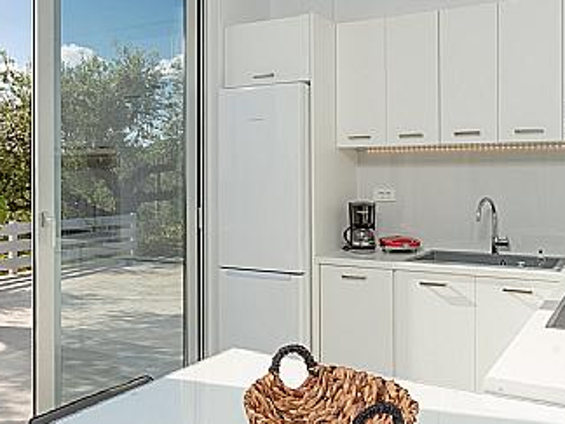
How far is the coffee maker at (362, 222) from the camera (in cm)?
392.4
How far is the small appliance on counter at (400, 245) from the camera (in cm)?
386.3
